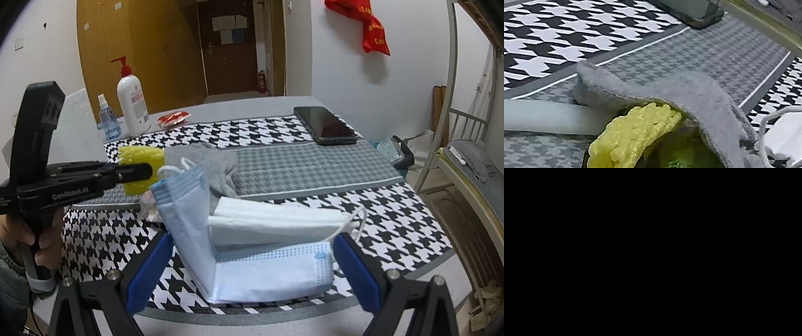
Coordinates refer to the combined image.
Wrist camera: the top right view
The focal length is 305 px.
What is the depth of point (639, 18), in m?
0.33
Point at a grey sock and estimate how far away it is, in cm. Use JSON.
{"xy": [688, 102], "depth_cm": 13.5}
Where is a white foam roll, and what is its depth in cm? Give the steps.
Location: (515, 120)
Edges: (528, 132), (529, 99)
Size in pixels = √((529 − 528)² + (132 − 99)²) = 33 px
Real size ≈ 2.1 cm
Distance from the camera = focal length × real size ÷ size in pixels = 305 × 2.1 ÷ 33 = 19.4 cm
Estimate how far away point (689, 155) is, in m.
0.13
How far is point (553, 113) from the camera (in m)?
0.19
